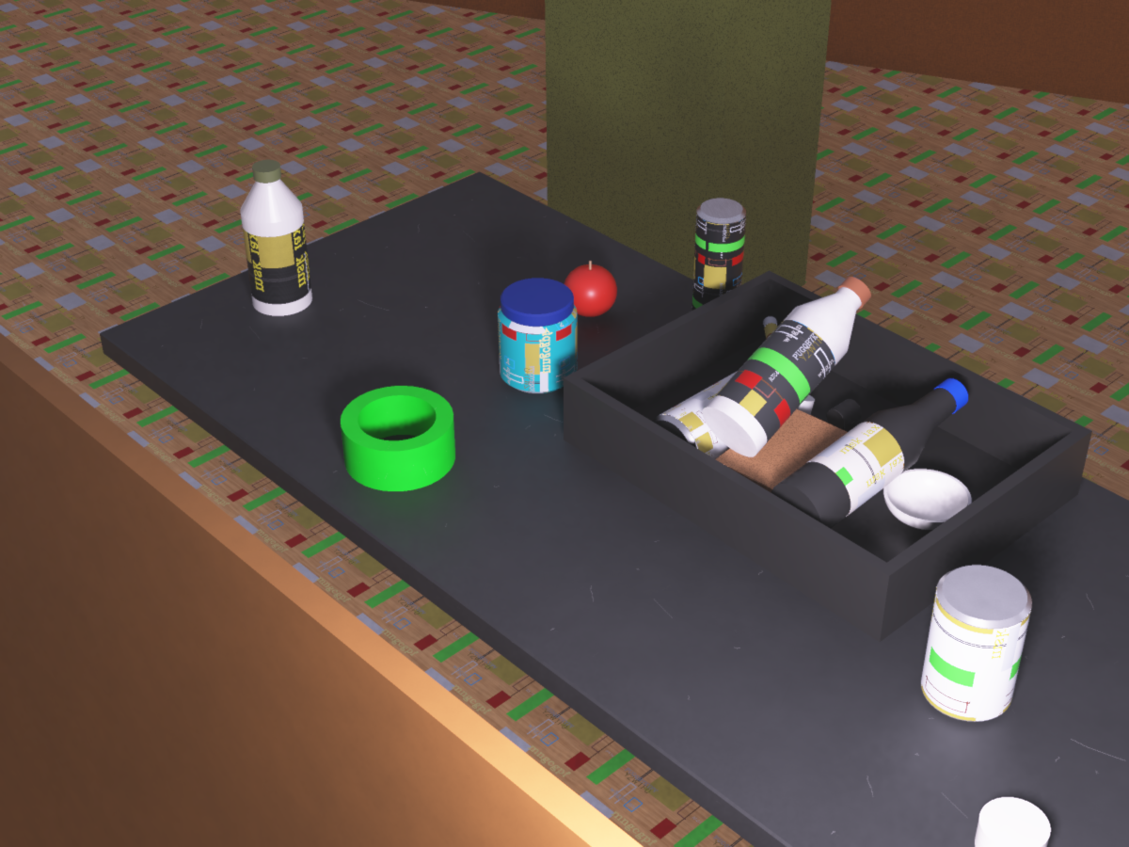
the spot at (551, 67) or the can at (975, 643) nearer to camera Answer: the can at (975, 643)
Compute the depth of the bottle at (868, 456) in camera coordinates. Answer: 1.50 m
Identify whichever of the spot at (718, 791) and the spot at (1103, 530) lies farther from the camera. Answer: the spot at (1103, 530)
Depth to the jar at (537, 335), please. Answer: 1.68 m
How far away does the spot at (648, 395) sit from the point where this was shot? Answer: 1.71 m
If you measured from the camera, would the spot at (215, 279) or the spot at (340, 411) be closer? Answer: the spot at (340, 411)
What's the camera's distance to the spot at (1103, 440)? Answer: 3.24 m
